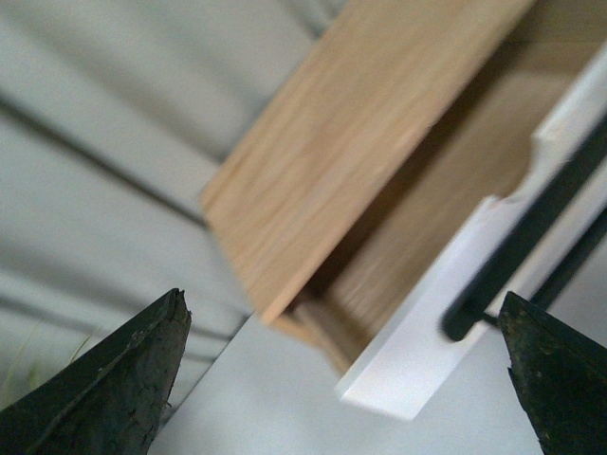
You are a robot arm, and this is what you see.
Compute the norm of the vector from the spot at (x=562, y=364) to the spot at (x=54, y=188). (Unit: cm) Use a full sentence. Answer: The spot at (x=562, y=364) and the spot at (x=54, y=188) are 47.1 centimetres apart.
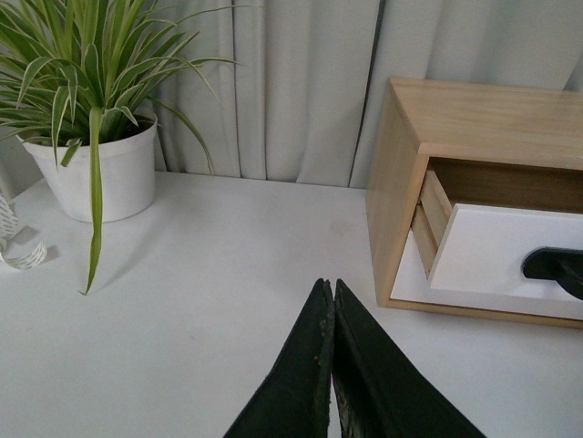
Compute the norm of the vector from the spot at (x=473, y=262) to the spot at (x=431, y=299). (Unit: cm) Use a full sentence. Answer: The spot at (x=473, y=262) and the spot at (x=431, y=299) are 15.3 centimetres apart.
